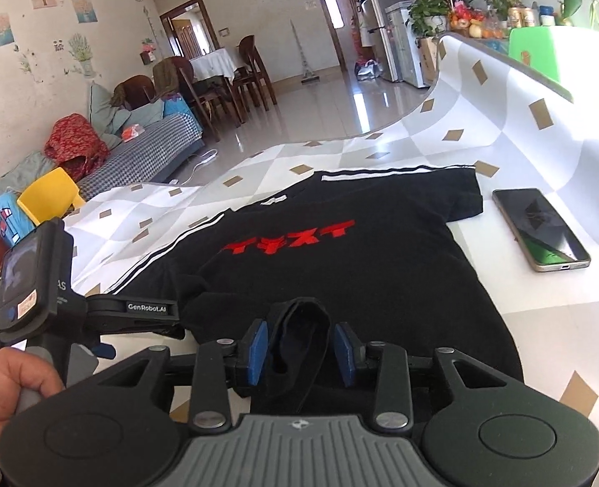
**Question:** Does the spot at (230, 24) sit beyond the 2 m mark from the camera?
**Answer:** Yes

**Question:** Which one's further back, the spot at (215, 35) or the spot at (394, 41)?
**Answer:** The spot at (215, 35)

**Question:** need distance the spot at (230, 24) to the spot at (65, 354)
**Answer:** 5.15 m

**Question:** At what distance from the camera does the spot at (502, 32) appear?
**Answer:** 1.12 m

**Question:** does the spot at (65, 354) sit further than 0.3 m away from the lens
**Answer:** No

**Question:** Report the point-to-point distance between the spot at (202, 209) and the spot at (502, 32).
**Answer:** 1.77 m

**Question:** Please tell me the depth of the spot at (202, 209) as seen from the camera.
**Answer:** 0.66 m

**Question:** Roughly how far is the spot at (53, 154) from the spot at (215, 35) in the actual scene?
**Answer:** 3.78 m

